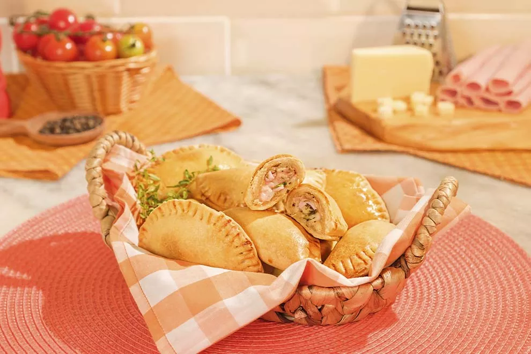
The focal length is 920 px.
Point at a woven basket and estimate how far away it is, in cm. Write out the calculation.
Position in the image: (305, 295)
Opposite edges: (88, 187), (404, 281)
Span in the image = sqrt((404 - 88)^2 + (281 - 187)^2) = 330 px
Real span ≈ 24.7 cm
Distance from the camera = focal length * real span / span in the image = 920 * 24.7 / 330 = 68.9 cm
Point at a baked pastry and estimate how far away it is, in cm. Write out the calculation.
Position in the image: (198, 237)
Opposite edges: (146, 221), (257, 255)
Span in the image = sqrt((257 - 146)^2 + (255 - 221)^2) = 116 px
Real span ≈ 8.9 cm
Distance from the camera = focal length * real span / span in the image = 920 * 8.9 / 116 = 70.6 cm
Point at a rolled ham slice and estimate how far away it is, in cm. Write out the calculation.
Position in the image: (470, 66)
Opposite edges: (446, 84), (500, 45)
Span in the image = sqrt((500 - 446)^2 + (84 - 45)^2) = 67 px
Real span ≈ 8.1 cm
Distance from the camera = focal length * real span / span in the image = 920 * 8.1 / 67 = 111.2 cm
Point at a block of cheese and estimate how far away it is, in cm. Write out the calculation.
Position in the image: (390, 72)
Opposite edges: (350, 78), (433, 65)
Span in the image = sqrt((433 - 350)^2 + (78 - 65)^2) = 84 px
Real span ≈ 10.2 cm
Distance from the camera = focal length * real span / span in the image = 920 * 10.2 / 84 = 111.7 cm
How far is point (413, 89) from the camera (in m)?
1.138
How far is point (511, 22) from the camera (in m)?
1.297
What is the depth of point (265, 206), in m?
0.708
